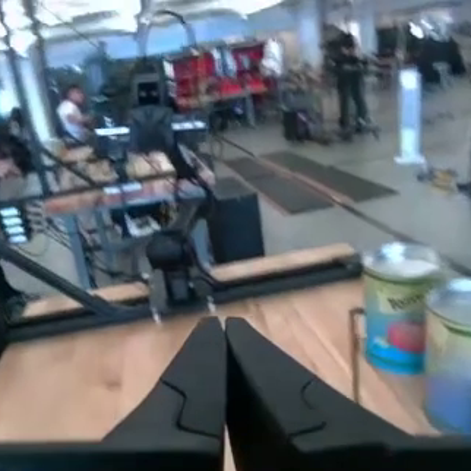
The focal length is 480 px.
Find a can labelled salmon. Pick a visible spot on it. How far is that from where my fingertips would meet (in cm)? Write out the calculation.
Where the fingertips would meet: at (227, 343), depth ≈ 10.9 cm
Can labelled salmon: at (402, 265), depth ≈ 40.2 cm
Forward = object depth - fingertip depth = 40.2 - 10.9 = 29.3 cm
Right of the fingertips ≈ 17.7 cm
Down from the fingertips ≈ -1.6 cm
Straight-line distance = sqrt(forward^2 + right^2 + down^2) = sqrt(29.3^2 + 17.7^2 + (-1.6)^2) = 34.3 cm
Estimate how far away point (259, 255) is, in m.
2.825
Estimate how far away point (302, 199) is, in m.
4.226
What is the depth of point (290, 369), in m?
0.079
